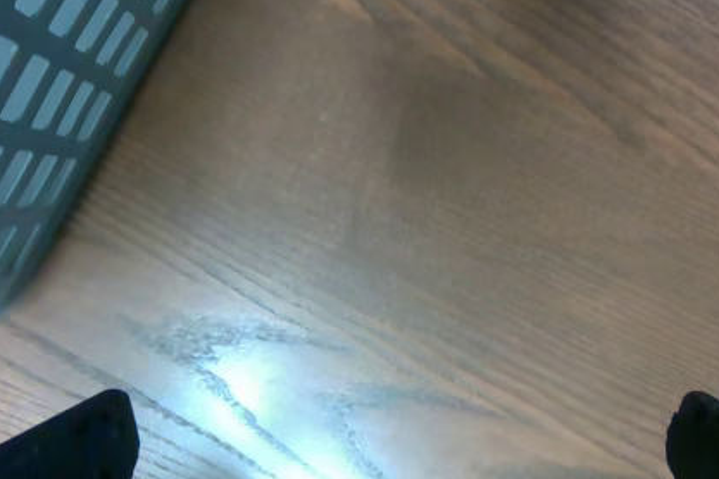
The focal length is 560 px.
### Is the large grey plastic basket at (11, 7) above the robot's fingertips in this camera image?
Yes.

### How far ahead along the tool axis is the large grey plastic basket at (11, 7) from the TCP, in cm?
The gripper's remaining advance to be level with the large grey plastic basket at (11, 7) is 11.8 centimeters.

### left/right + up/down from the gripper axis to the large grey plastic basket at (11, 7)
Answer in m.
To line the gripper up with the large grey plastic basket at (11, 7) in its own frame, it should move 0.123 meters to the left and 0.057 meters up.

